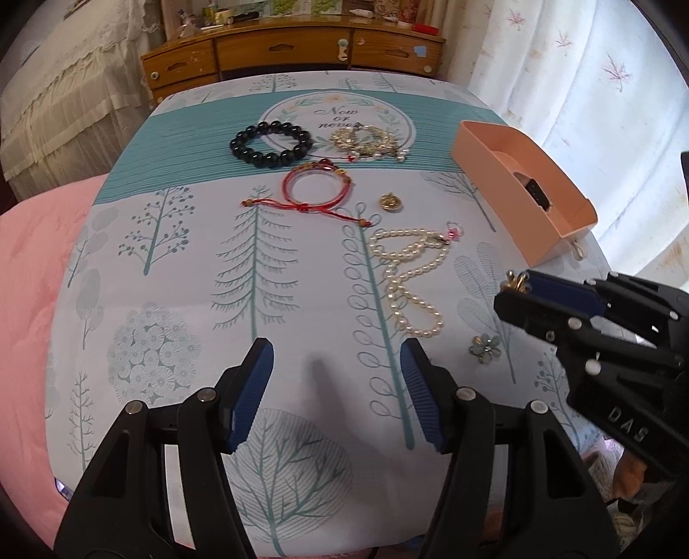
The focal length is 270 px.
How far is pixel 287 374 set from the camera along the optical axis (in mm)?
154

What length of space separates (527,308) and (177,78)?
1.238m

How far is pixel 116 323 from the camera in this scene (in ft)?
0.520

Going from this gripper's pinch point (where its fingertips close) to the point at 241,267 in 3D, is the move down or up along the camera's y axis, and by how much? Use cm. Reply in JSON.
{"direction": "up", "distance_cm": 3.7}

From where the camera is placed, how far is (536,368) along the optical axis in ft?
0.513

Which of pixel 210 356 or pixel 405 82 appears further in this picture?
pixel 405 82

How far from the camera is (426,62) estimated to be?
736mm

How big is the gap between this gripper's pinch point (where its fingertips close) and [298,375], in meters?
0.045

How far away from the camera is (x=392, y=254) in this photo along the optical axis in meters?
0.196

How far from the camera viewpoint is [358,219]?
0.213m

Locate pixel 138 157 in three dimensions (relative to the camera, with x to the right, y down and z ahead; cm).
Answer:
(-28.3, -16.1, 27.1)

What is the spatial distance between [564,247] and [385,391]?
0.221m

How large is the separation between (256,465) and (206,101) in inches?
19.90

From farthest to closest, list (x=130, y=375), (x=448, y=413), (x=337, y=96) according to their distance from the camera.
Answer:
(x=337, y=96) > (x=130, y=375) > (x=448, y=413)

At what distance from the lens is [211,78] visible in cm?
75.1

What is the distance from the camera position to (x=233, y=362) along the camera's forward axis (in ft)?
0.509

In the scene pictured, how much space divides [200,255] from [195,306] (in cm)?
4.5

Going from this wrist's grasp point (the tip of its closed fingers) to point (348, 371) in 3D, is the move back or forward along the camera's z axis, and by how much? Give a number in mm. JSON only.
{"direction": "forward", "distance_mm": 26}

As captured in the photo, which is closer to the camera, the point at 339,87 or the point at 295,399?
the point at 295,399

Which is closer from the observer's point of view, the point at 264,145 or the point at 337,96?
the point at 264,145

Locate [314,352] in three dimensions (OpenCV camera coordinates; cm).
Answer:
(-1.5, 5.2, 16.2)

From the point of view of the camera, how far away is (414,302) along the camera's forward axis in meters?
0.182

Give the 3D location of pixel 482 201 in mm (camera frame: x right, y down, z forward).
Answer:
(155, -74, 244)

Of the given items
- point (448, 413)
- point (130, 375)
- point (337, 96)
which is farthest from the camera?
point (337, 96)

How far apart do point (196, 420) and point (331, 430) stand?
99mm

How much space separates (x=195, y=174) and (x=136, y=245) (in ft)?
0.331

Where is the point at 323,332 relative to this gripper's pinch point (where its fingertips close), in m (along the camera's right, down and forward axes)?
(-0.009, 0.006, 0.039)
